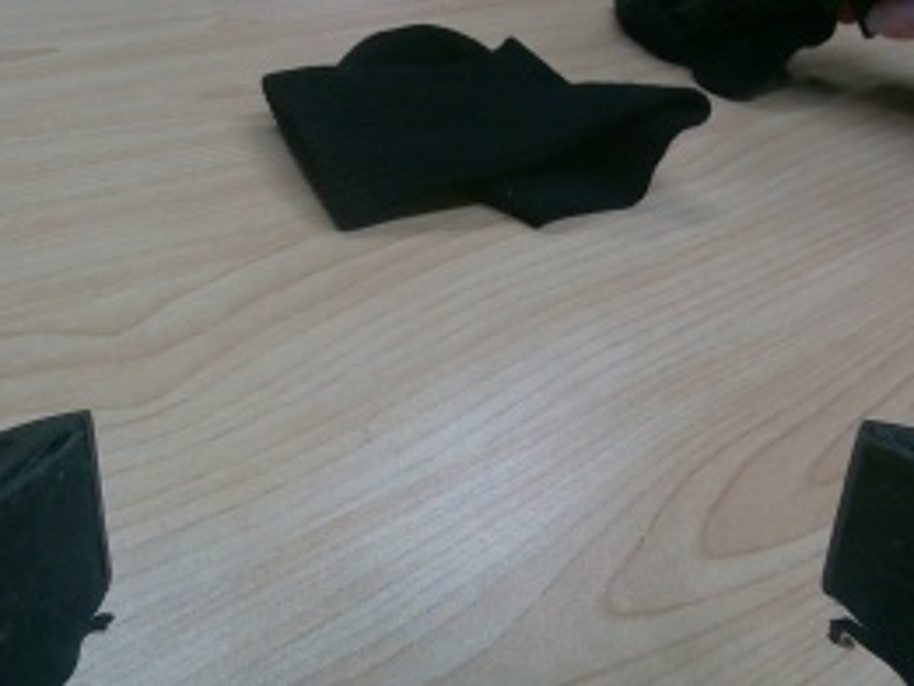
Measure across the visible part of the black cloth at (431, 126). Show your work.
Real size ≈ 13.0 cm
Edges: (282, 129), (702, 121)
Size in pixels = √((702 − 282)² + (129 − 121)²) = 420 px
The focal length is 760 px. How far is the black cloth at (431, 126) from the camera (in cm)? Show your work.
Depth = focal length × real size ÷ size in pixels = 760 × 13.0 ÷ 420 = 23.5 cm
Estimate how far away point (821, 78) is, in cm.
35.4
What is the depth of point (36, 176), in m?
0.23
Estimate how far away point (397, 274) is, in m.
0.21
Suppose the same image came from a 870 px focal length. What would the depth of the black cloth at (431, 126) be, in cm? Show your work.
Depth = focal length × real size ÷ size in pixels = 870 × 13.0 ÷ 420 = 26.9 cm
